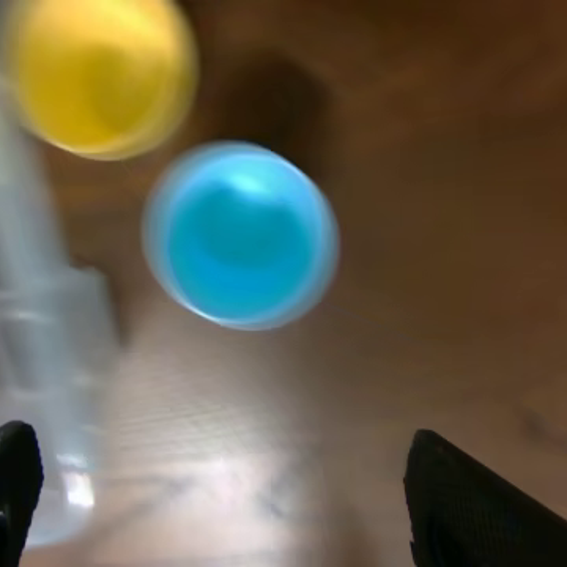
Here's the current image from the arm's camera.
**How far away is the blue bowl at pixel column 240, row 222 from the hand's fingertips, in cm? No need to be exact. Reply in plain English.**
Right now, the blue bowl at pixel column 240, row 222 is 21 centimeters from the gripper tips.

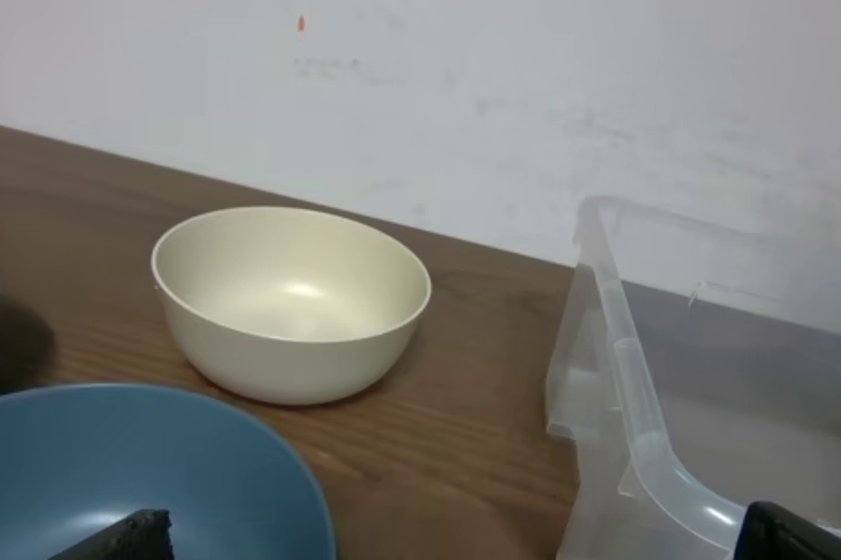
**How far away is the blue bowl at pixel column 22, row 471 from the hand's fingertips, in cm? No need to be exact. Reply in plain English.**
Right now, the blue bowl at pixel column 22, row 471 is 23 centimeters from the gripper tips.

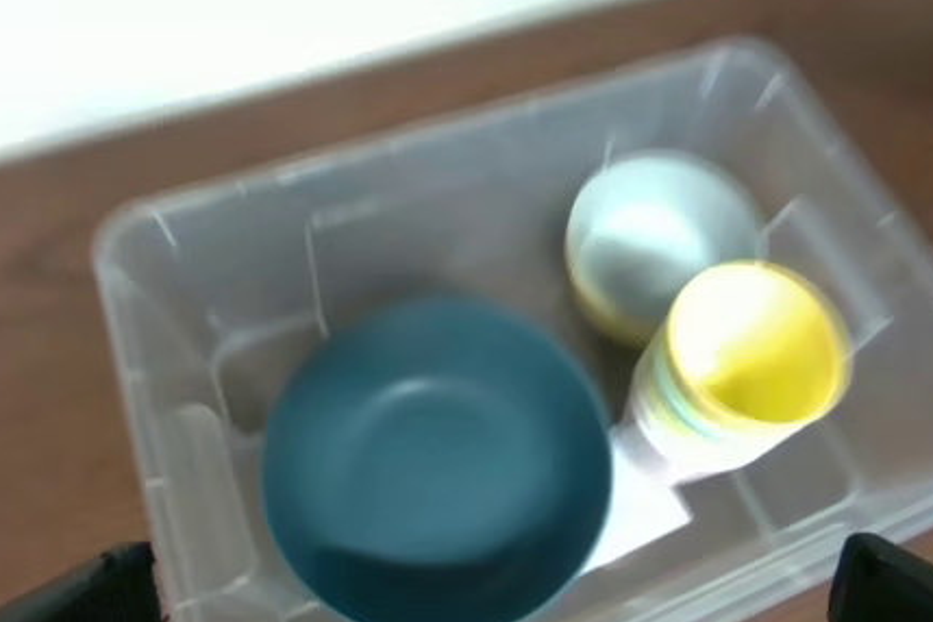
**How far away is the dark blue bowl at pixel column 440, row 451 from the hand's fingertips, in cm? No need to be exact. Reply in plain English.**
Right now, the dark blue bowl at pixel column 440, row 451 is 30 centimeters from the gripper tips.

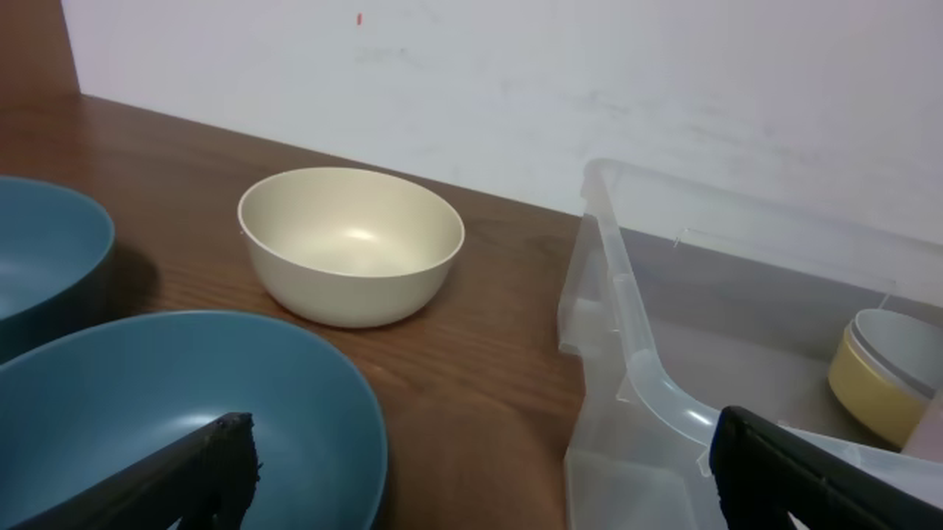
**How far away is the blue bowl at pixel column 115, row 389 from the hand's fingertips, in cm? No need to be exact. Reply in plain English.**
Right now, the blue bowl at pixel column 115, row 389 is 23 centimeters from the gripper tips.

